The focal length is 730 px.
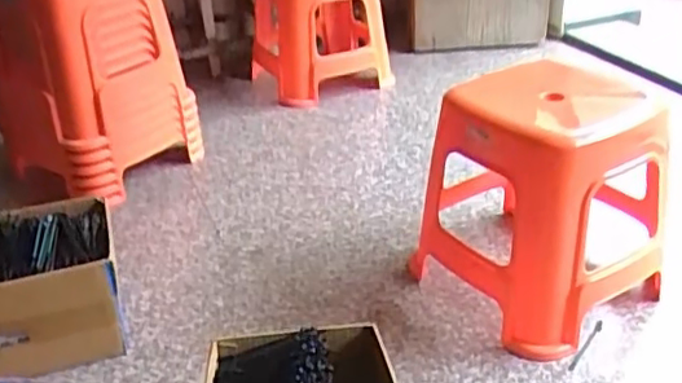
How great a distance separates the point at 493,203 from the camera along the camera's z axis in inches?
56.15

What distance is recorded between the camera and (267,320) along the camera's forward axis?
114.9 cm

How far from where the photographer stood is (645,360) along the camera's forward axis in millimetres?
1045

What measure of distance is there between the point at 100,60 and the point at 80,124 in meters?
0.12

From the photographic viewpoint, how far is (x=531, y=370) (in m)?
1.01

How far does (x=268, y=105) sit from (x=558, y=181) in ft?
3.27

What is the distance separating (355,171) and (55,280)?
28.04 inches

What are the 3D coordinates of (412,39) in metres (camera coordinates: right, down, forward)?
(0.227, -0.486, 2.331)

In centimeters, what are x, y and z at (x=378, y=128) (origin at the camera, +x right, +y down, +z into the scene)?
(9.3, -15.5, 180.8)

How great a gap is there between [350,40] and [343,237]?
850mm

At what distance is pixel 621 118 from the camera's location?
1020mm

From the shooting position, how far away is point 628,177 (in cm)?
110.7

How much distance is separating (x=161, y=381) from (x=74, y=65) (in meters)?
0.50

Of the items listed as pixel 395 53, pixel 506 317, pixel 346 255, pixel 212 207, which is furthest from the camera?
pixel 395 53

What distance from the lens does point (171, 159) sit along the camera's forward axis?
1.55 meters

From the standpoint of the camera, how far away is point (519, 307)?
104.8 cm

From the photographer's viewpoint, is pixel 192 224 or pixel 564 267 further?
pixel 192 224

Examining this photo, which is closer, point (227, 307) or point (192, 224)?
point (227, 307)

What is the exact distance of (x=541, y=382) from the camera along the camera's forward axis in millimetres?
993

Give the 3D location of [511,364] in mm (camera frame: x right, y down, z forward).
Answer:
(240, 243, 1029)

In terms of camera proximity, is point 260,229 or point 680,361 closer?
point 680,361

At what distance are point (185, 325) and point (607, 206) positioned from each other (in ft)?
2.23

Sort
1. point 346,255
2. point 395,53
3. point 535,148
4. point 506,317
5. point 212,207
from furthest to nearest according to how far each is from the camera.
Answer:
point 395,53 > point 212,207 > point 346,255 > point 506,317 > point 535,148
